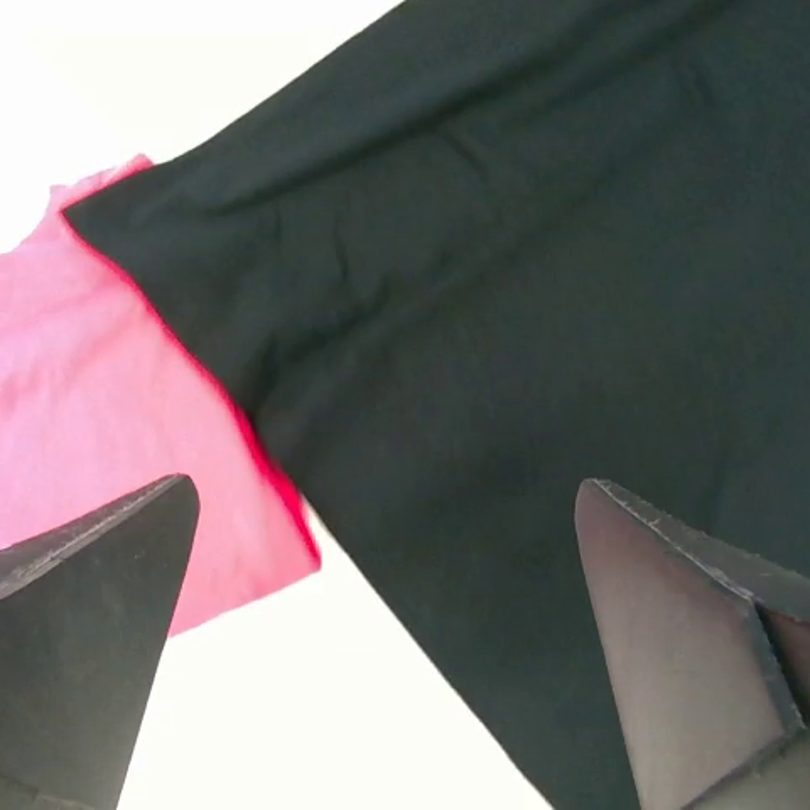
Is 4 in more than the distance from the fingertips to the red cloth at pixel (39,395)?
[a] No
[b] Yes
a
